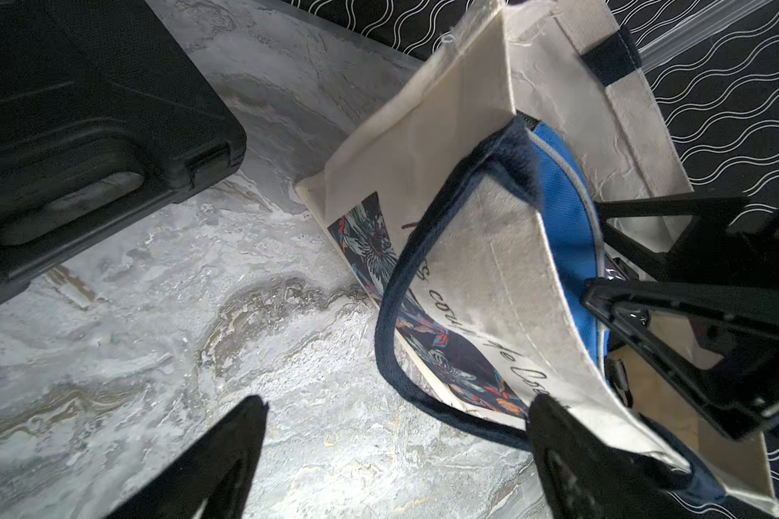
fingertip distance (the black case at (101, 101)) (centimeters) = 25.4
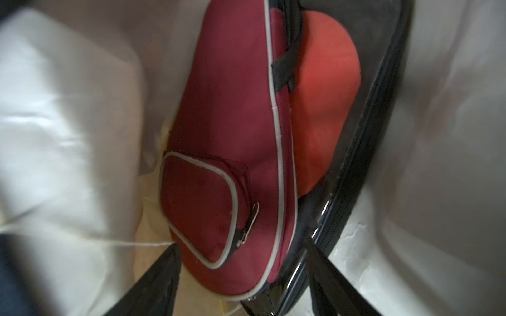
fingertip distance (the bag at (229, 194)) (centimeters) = 6.0
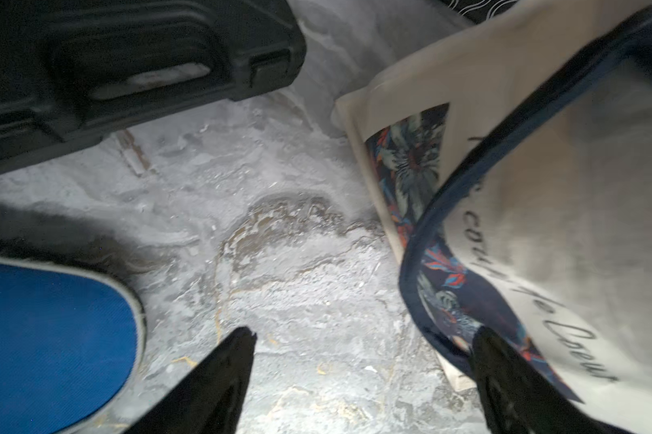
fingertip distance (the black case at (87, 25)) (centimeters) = 22.9
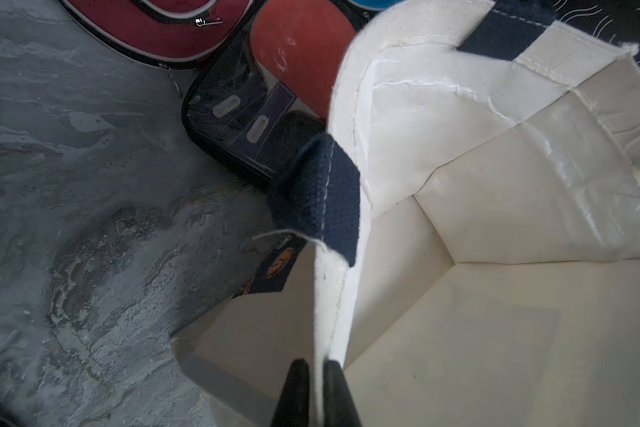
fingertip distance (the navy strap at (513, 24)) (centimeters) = 17.6
